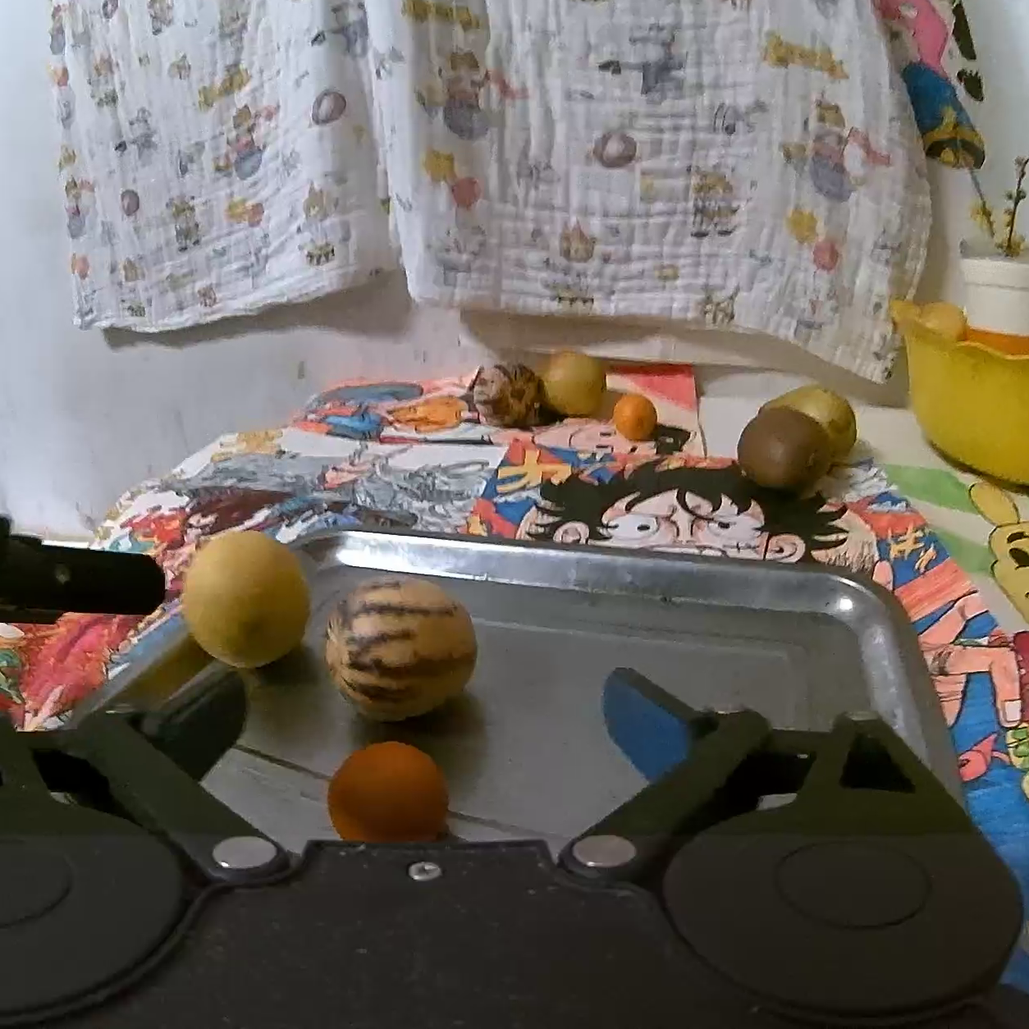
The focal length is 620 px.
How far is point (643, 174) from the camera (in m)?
0.417
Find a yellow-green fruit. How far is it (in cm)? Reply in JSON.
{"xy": [575, 378], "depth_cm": 46.9}
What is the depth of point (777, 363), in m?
0.462
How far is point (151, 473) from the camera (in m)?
0.845
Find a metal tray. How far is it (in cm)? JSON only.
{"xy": [803, 645], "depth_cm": 21.0}
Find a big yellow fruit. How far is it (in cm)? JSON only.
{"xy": [243, 593], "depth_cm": 22.4}
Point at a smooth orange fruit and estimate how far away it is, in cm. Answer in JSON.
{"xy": [388, 793], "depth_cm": 15.1}
